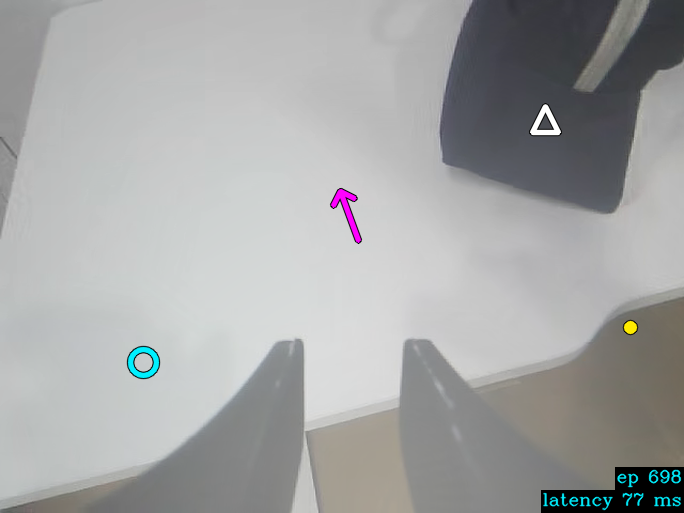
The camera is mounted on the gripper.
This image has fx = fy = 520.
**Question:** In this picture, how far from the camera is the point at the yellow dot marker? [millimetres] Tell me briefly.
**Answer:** Approximately 369 mm.

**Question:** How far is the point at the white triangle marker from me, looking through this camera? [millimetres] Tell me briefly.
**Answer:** Somewhere near 387 mm.

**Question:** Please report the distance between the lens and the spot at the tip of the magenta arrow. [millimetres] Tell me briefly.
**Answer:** The spot at the tip of the magenta arrow sits about 447 mm away.

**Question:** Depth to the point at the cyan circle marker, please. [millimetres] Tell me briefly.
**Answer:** The camera is 368 mm from the point at the cyan circle marker.

